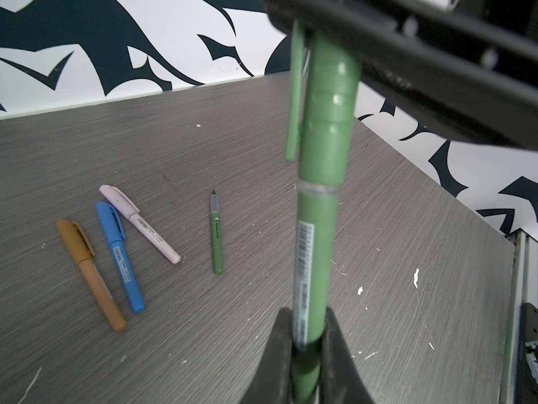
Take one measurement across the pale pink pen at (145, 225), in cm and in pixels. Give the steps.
True size ≈ 14.3 cm
Edges: (103, 184), (180, 259)
Size in the image = √((180 − 103)² + (259 − 184)²) = 107 px
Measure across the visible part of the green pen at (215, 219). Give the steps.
True size ≈ 12.6 cm
Edges: (213, 189), (219, 274)
Size in the image = √((219 − 213)² + (274 − 189)²) = 85 px
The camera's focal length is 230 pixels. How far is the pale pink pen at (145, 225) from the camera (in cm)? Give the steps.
Distance from the camera = focal length × true size ÷ size in the image = 230 × 14.3 ÷ 107 = 30.7 cm
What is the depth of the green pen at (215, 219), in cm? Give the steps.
Distance from the camera = focal length × true size ÷ size in the image = 230 × 12.6 ÷ 85 = 34.1 cm
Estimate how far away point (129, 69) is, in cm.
41.9
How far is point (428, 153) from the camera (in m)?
0.63
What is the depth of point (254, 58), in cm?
61.1
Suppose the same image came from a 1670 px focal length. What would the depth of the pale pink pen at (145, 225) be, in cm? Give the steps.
Distance from the camera = focal length × true size ÷ size in the image = 1670 × 14.3 ÷ 107 = 223.2 cm
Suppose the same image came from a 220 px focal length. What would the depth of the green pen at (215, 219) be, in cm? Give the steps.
Distance from the camera = focal length × true size ÷ size in the image = 220 × 12.6 ÷ 85 = 32.6 cm
